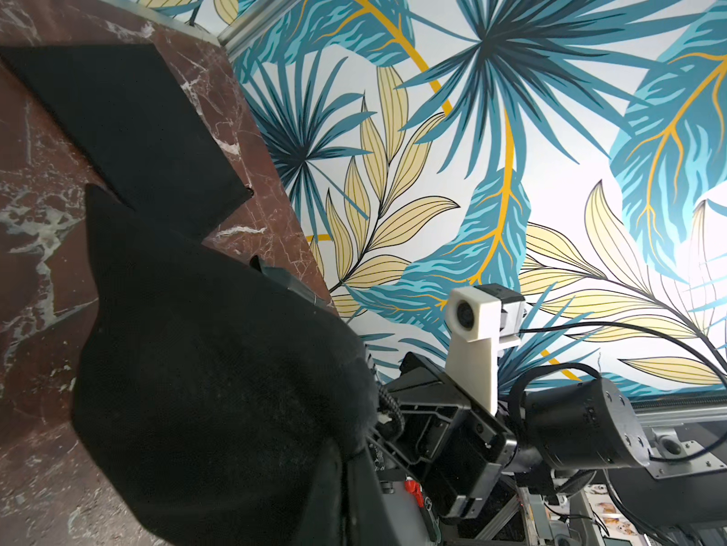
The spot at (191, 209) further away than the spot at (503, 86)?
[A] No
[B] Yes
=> A
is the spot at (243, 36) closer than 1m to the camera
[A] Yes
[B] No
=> A
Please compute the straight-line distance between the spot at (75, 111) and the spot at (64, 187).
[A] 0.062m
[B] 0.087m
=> B
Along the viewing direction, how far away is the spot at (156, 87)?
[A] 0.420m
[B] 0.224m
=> A
